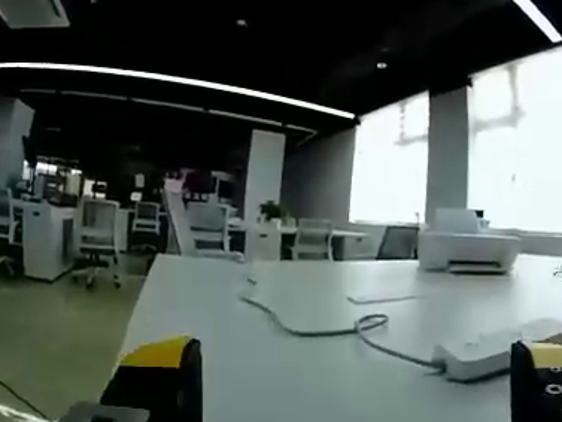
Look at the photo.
Input: camera to the surface at (x=482, y=121) longer than camera to the white printer at (x=467, y=246)?
A) No
B) Yes
Output: B
Input: camera to the surface at (x=121, y=288) longer than camera to the surface at (x=155, y=231)?
A) Yes
B) No
Output: B
Input: camera to the surface at (x=348, y=176) longer than camera to the surface at (x=441, y=2)?
A) No
B) Yes
Output: B
Input: camera to the surface at (x=470, y=197) longer than camera to the surface at (x=114, y=339)?
A) Yes
B) No
Output: A
Input: How far apart are the white printer at (x=467, y=246) and the surface at (x=121, y=288) in real space, point to point?
A) 0.9 metres
B) 1.7 metres
C) 0.5 metres
D) 3.2 metres
Output: D
